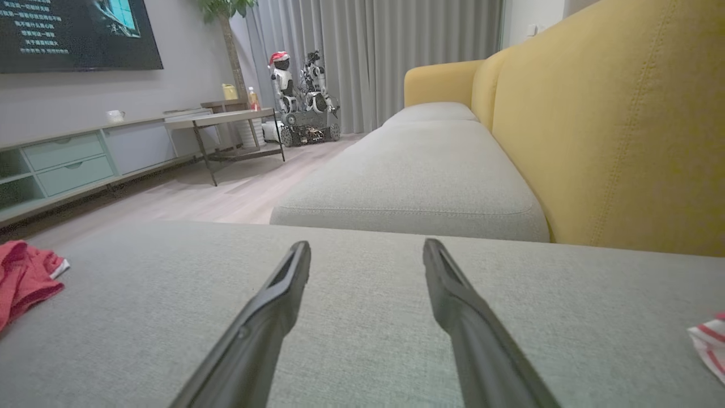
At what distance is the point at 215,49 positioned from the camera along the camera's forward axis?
9.679 ft

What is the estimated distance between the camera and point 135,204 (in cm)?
181.5

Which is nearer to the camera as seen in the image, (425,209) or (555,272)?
(555,272)

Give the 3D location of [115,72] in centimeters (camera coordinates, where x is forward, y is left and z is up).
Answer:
(206.2, 190.8, 119.4)

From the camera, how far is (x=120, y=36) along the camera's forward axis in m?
2.043

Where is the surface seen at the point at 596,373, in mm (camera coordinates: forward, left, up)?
(156, -135, -85)

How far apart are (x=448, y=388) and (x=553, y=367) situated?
65 millimetres

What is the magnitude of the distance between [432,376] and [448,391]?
0.012 meters

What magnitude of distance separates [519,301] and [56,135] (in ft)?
7.709

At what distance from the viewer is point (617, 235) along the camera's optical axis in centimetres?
38.9

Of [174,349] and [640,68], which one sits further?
[640,68]

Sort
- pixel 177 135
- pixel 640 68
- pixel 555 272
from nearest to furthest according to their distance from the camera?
pixel 555 272 < pixel 640 68 < pixel 177 135

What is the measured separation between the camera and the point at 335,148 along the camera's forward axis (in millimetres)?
2848

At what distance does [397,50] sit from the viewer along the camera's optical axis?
3.203 meters

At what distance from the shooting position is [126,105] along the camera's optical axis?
2.156 meters

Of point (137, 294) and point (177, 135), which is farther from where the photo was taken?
point (177, 135)

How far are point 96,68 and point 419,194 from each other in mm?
2683

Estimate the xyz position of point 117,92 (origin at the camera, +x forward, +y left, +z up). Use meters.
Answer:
(2.088, 1.903, 1.043)

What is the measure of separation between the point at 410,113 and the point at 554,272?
1.921 metres

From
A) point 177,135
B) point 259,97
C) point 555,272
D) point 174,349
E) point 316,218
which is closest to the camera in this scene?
point 174,349

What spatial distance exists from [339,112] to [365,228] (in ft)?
11.207

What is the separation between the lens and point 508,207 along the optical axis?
48.7cm

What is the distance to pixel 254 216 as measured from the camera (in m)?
1.418
